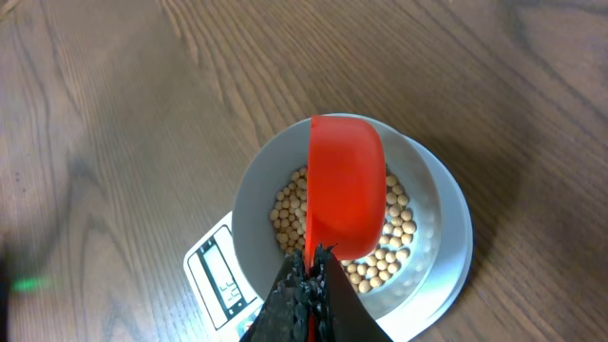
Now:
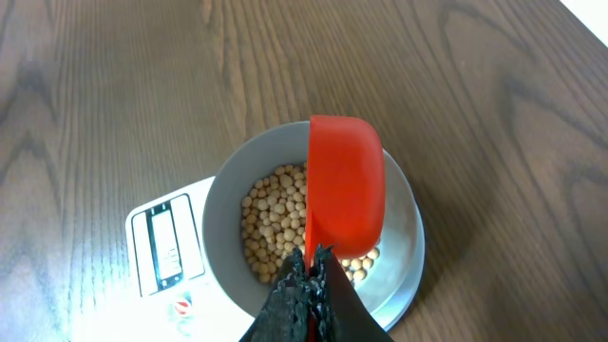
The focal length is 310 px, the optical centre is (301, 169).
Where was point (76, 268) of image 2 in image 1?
[159, 318]
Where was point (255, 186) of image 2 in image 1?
[277, 199]
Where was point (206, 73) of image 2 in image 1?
[211, 109]
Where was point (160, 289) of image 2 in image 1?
[229, 318]
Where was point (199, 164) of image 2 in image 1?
[229, 194]
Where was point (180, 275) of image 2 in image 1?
[242, 300]
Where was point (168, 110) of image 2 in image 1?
[189, 154]
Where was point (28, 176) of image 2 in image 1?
[99, 251]
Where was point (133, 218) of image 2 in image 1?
[188, 260]
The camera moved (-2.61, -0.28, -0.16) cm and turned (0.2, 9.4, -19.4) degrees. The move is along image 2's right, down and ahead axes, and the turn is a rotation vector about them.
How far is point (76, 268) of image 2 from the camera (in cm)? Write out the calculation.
Match in image 1: (159, 318)
Lens distortion: small
With the camera's turn undone = (159, 318) rotated by (-0.2, -9.4, 19.4) degrees = (44, 265)
Disparity in x = 44 - 76 = -32 px
Pixels from centre = 44 - 301 = -257 px
Depth = (focal length * move right - pixels from centre * move ahead) / disparity = (310 * (-2.61) - (-257) * (-0.16)) / (-32) = (-809.1 - 41.12) / (-32) = -850.22 / (-32) = 26.6 cm
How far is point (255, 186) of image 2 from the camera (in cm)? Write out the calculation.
Match in image 1: (277, 199)
Lens distortion: small
With the camera's turn undone = (277, 199) rotated by (-0.2, -9.4, 19.4) degrees = (216, 182)
Disparity in x = 216 - 255 = -39 px
Pixels from centre = 216 - 301 = -85 px
Depth = (focal length * move right - pixels from centre * move ahead) / disparity = (310 * (-2.61) - (-85) * (-0.16)) / (-39) = (-809.1 - 13.6) / (-39) = -822.7 / (-39) = 21.1 cm
